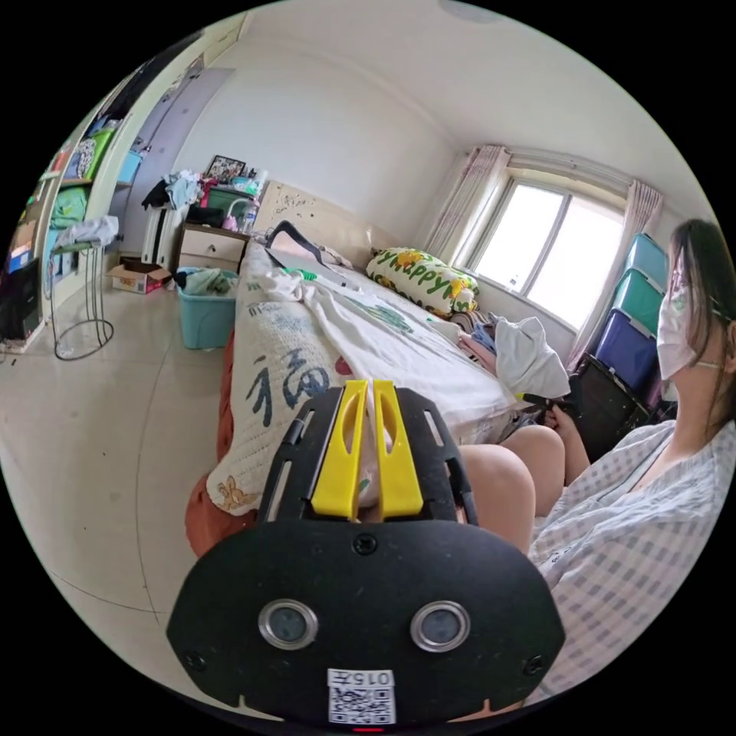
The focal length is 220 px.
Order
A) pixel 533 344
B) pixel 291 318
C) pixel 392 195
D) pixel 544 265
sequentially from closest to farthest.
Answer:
pixel 291 318
pixel 533 344
pixel 544 265
pixel 392 195

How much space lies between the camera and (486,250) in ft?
6.237

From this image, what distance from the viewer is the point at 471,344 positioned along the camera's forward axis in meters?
0.751

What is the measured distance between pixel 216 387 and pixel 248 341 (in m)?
0.550

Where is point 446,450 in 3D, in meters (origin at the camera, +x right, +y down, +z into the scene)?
(0.030, 0.029, 0.078)

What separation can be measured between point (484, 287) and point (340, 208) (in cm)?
159.5

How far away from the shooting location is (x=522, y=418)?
1.965ft

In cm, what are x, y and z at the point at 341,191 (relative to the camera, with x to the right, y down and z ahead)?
(-28.4, -182.7, 166.9)

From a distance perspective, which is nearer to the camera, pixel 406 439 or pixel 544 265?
pixel 406 439

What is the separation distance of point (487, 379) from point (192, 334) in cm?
108.9

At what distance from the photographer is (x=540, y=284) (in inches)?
59.26

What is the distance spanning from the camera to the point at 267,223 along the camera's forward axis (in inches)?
58.44

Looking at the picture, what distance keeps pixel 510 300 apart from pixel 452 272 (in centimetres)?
58.6

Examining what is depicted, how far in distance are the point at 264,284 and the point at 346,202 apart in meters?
2.063

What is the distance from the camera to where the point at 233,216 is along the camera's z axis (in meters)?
1.143

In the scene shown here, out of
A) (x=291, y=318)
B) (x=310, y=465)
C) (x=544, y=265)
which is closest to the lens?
(x=310, y=465)

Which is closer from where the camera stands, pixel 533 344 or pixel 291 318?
pixel 291 318

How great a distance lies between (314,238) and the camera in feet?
5.833

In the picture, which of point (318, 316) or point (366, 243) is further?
point (366, 243)

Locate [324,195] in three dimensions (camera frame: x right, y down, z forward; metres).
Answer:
(-0.437, -1.733, 1.619)

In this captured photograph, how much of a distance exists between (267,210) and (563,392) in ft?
7.638

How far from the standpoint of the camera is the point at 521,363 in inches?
23.99

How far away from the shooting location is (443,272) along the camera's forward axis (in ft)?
5.035
